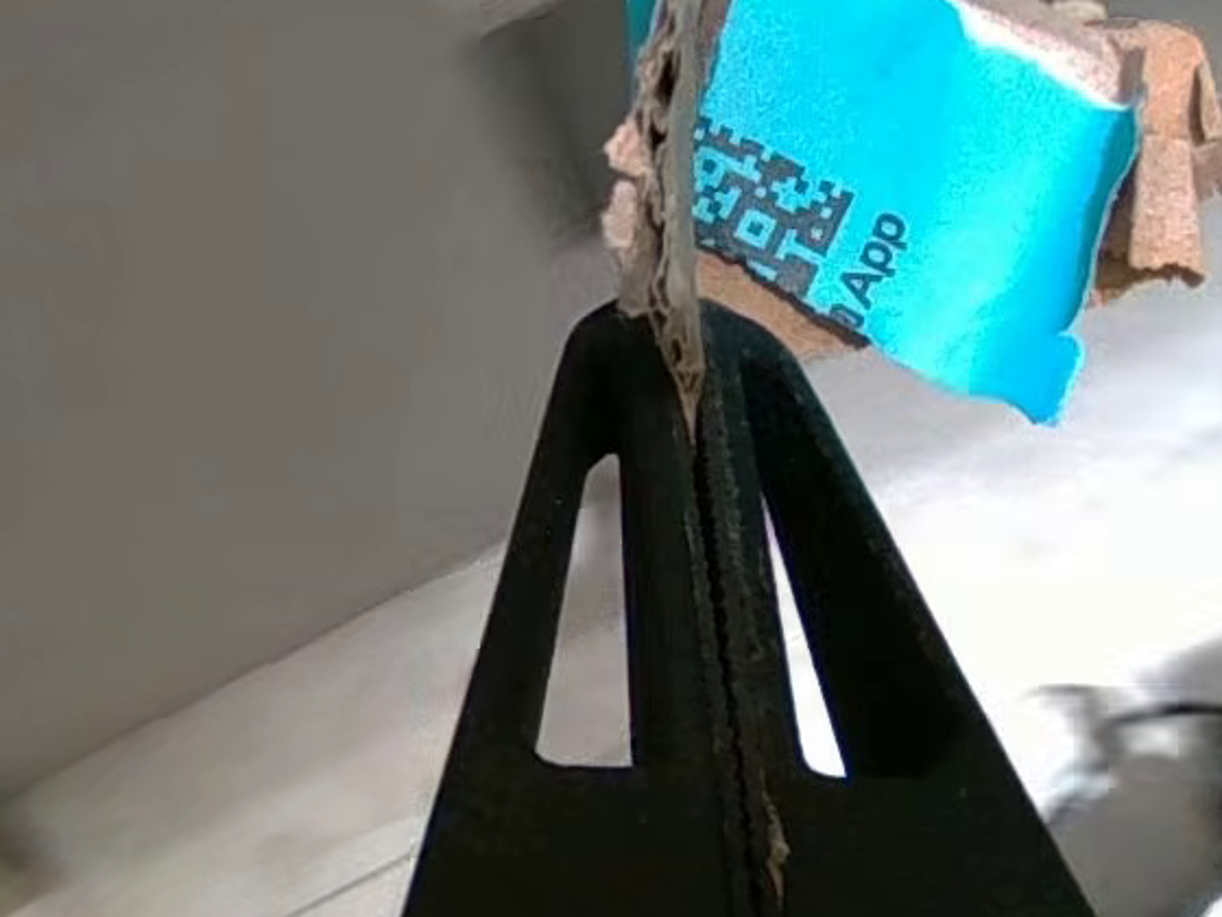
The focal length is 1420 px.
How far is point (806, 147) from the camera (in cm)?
11.4
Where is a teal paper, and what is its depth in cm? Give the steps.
Pixel: (913, 164)
Edge pixels: (863, 332), (956, 0)
Span in the image = √((956 - 863)² + (332 - 0)²) = 345 px
Physical span ≈ 2.7 cm
Depth = focal length · physical span / span in the image = 1420 · 2.7 / 345 = 11.1 cm
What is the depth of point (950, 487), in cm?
76.2
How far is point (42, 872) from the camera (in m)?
0.795
